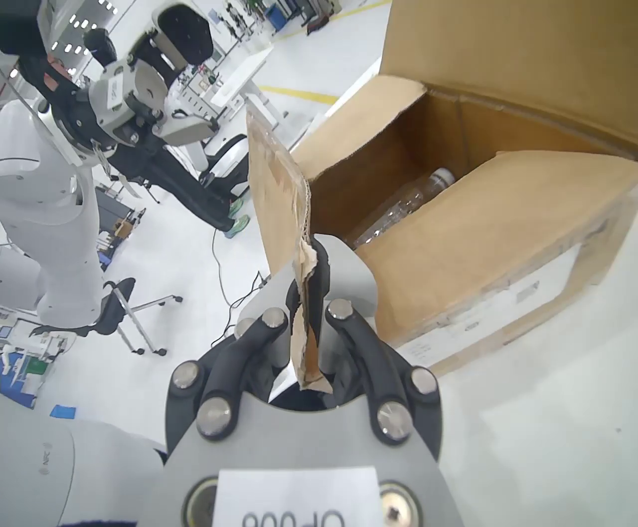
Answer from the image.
Between the surface at [214, 282] and the surface at [346, 60], which is further from where the shot was taken?
a: the surface at [346, 60]
b: the surface at [214, 282]
a
how far away is the surface at [355, 58] from the camera in this shot
a: 1.1 metres
b: 2.1 metres
b
Measure the surface at [346, 60] to the surface at [93, 342], straight line.
a: 2.3 metres
b: 4.3 metres
b
Estimate the true distance between the surface at [227, 167] and the surface at [214, 282].
a: 1.0 metres
b: 0.2 metres
c: 0.5 metres
a
please estimate depth for the surface at [107, 487]
a: 0.5 metres
b: 0.1 metres
c: 1.0 metres
d: 0.3 metres
d
Estimate how far the surface at [144, 349] lies from the surface at [107, 487] in the physical scene.
a: 1.0 metres
b: 0.5 metres
c: 0.2 metres
d: 2.1 metres
d
How far off is the surface at [93, 342] from whoever took this picture?
a: 6.1 metres
b: 2.8 metres
b
